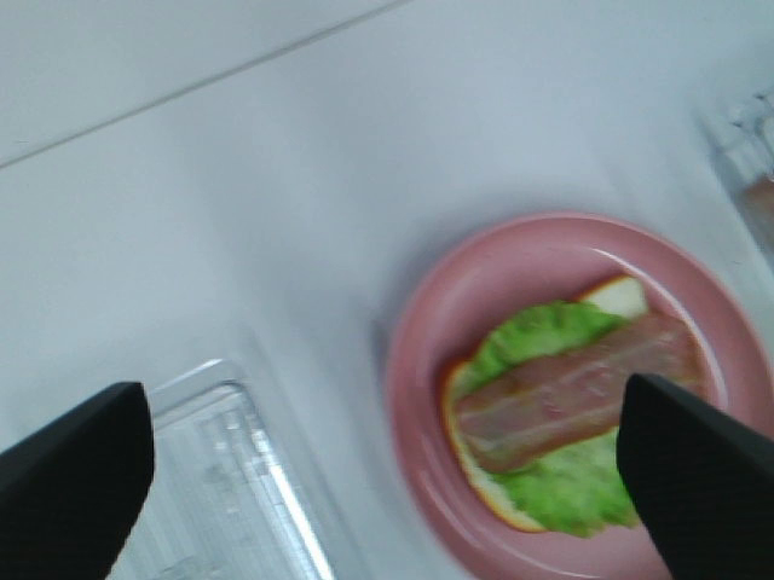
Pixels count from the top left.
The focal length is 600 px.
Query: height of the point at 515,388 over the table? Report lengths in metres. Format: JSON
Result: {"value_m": 0.034}
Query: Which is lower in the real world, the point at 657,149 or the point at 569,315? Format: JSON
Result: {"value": "point at 657,149"}
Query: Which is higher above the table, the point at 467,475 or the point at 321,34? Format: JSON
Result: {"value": "point at 467,475"}
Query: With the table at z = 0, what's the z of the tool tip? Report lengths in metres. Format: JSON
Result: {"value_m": 0.216}
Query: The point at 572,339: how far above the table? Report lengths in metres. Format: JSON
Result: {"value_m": 0.032}
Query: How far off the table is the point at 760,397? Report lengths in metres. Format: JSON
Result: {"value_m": 0.026}
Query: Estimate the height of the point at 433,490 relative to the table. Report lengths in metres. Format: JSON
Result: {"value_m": 0.017}
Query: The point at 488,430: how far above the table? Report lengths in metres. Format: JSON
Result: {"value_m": 0.033}
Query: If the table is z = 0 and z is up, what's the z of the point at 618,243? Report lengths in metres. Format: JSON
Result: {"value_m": 0.020}
